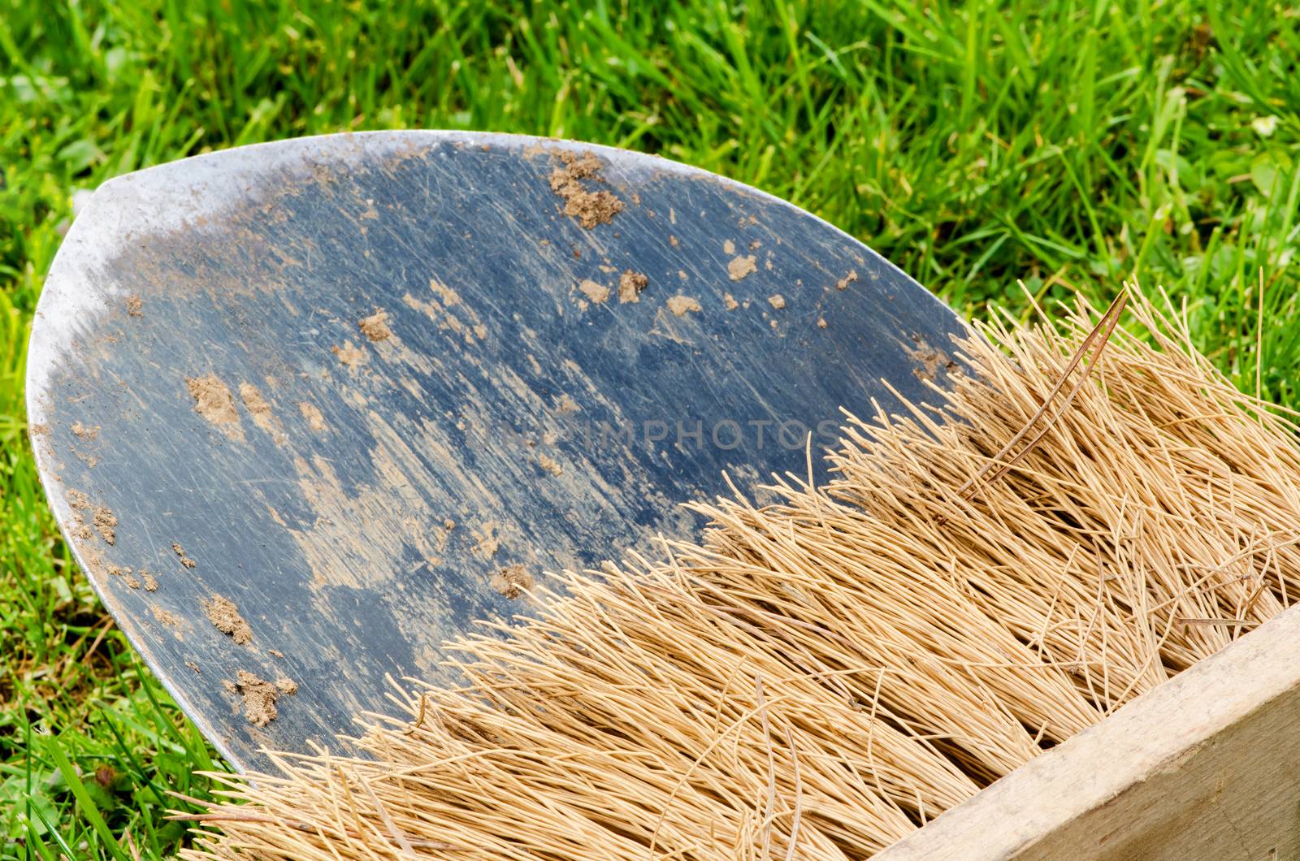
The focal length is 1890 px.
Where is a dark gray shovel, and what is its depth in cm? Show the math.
Position in the image: (424, 391)
Endpoints: (47, 482), (912, 281)
Apparent size = sqrt((912 - 47)^2 + (482 - 281)^2) = 888 px
Physical size ≈ 23.0 cm
Distance from the camera = focal length * physical size / apparent size = 1890 * 23.0 / 888 = 49.0 cm
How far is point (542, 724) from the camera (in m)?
0.442
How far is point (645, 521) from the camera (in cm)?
48.8
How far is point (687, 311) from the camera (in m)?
0.503
